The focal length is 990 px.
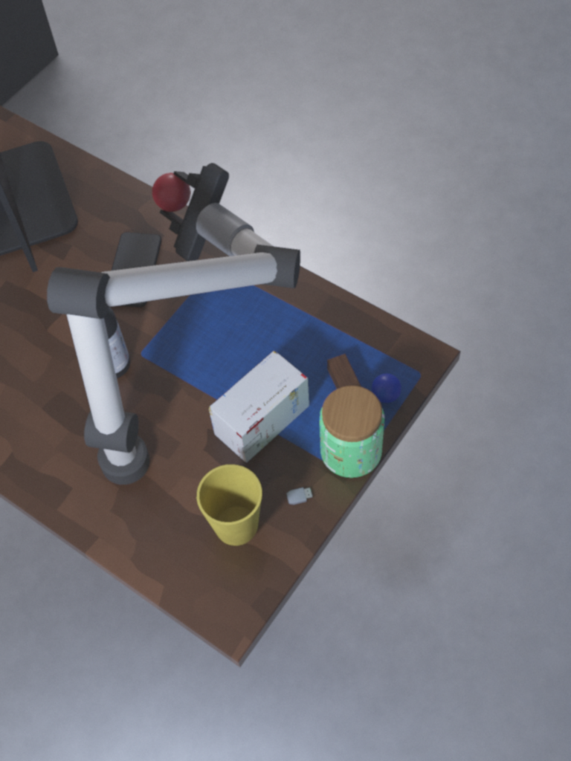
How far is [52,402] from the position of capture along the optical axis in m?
1.478

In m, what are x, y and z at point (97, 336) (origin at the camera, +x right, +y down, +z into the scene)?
(-0.222, -0.052, 1.170)

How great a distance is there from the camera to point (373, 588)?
1966mm

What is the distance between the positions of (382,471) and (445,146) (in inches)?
37.10

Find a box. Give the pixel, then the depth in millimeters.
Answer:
(259, 406), 1363 millimeters

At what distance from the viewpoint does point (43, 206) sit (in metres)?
1.660

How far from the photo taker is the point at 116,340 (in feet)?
4.679

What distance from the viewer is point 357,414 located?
1.306 meters

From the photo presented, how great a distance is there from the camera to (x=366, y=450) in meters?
1.323

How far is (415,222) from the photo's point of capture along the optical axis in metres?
2.431

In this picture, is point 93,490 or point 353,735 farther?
point 353,735

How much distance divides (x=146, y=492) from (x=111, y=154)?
4.710 feet

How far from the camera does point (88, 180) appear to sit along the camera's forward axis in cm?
169.8

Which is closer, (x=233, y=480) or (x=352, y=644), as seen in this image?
(x=233, y=480)

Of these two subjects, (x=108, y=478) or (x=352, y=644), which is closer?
(x=108, y=478)

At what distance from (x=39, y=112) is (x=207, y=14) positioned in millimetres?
578

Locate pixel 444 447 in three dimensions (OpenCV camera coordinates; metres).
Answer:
(0.342, 0.144, 2.116)

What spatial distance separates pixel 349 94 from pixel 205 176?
139.6 cm
